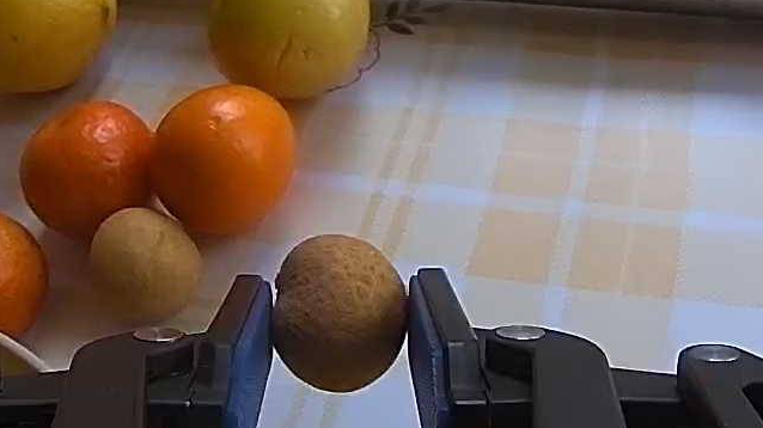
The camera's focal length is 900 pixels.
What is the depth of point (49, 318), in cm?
22.1
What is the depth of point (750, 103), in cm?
21.8
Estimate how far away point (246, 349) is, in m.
0.109
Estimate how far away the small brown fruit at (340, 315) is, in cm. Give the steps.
Physical size ≈ 2.4 cm
Opposite edges: (340, 234), (340, 392)
Size in the image = 392 - 234 = 158 px
Depth = focal length · physical size / size in the image = 900 · 2.4 / 158 = 13.7 cm
